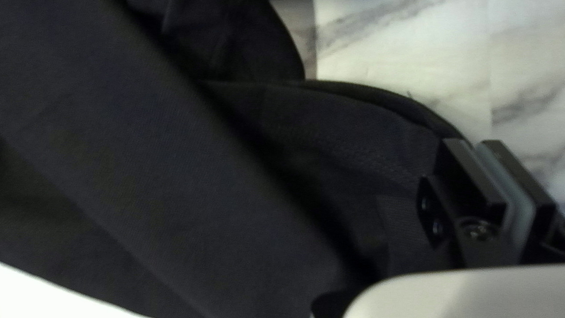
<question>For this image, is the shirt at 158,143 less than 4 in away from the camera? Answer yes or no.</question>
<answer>No.</answer>
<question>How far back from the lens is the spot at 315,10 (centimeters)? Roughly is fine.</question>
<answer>19 cm.</answer>
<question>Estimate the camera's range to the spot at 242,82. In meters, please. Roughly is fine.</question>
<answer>0.19 m.</answer>
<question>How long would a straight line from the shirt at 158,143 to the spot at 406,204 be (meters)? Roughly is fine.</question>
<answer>0.10 m.</answer>
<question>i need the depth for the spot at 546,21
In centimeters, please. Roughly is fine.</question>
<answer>19 cm.</answer>
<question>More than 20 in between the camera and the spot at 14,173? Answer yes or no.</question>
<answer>No.</answer>
